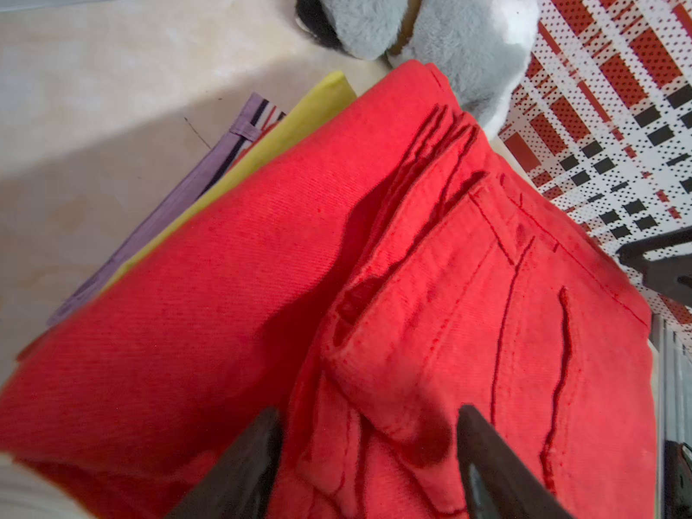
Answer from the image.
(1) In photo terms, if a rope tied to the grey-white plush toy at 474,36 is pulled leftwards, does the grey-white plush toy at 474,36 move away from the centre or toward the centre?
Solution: toward the centre
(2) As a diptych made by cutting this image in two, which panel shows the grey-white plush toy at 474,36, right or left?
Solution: right
